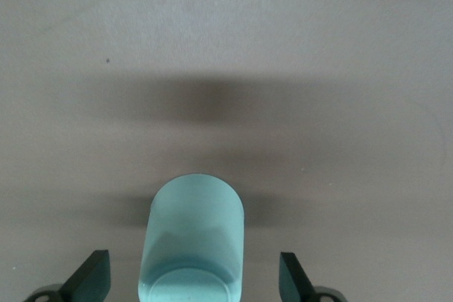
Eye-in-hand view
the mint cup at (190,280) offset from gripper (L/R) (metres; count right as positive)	-0.002
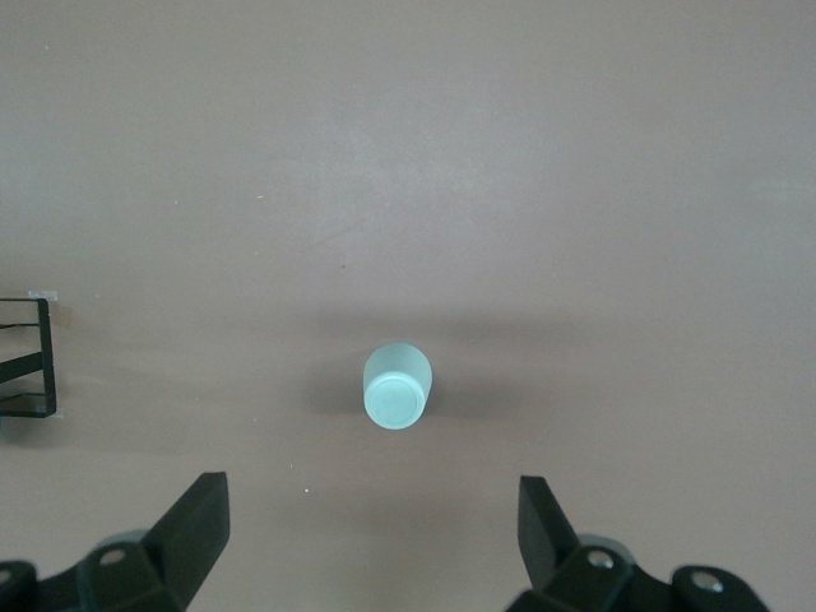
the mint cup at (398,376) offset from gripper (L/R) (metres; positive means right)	+0.002
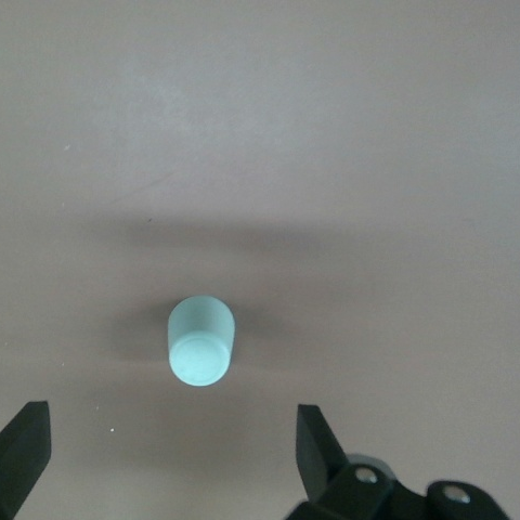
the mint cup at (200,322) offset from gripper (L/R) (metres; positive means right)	+0.009
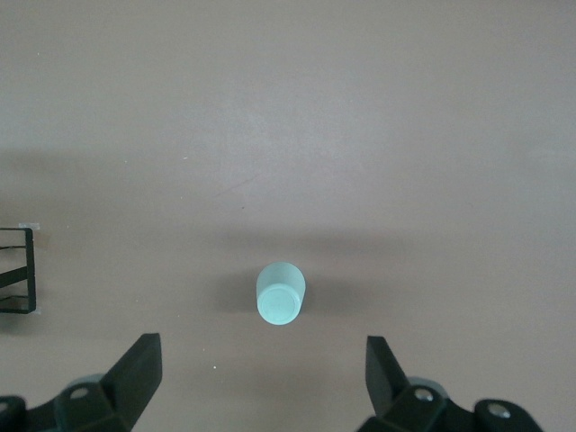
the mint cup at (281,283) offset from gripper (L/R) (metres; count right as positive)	+0.002
